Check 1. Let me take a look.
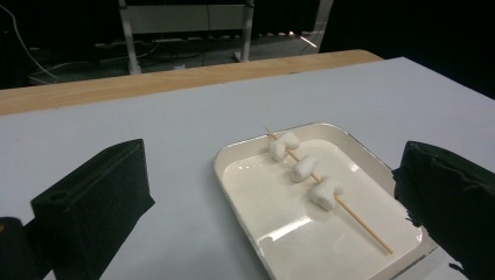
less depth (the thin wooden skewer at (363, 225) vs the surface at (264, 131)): the thin wooden skewer at (363, 225)
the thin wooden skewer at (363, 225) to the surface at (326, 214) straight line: 2.9 cm
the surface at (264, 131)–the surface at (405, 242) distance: 16.4 cm
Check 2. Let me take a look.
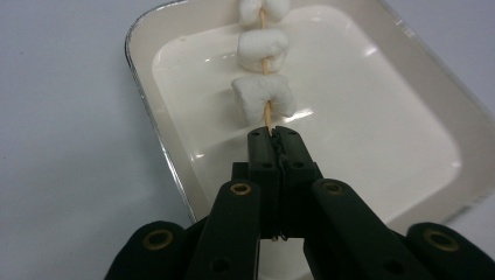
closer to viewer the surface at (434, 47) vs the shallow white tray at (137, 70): the shallow white tray at (137, 70)
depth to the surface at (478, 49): 17.5 cm
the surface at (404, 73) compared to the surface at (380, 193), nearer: the surface at (380, 193)
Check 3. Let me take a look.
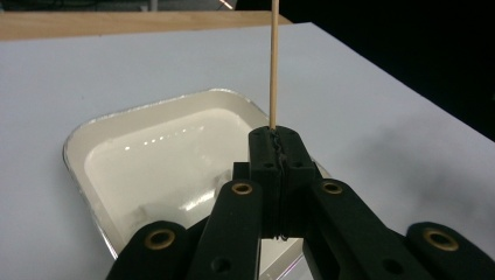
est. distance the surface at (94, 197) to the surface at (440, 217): 28.3 cm
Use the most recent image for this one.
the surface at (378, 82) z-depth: 40.7 cm
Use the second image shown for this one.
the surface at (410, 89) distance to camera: 14.8 cm
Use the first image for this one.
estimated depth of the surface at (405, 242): 19.5 cm
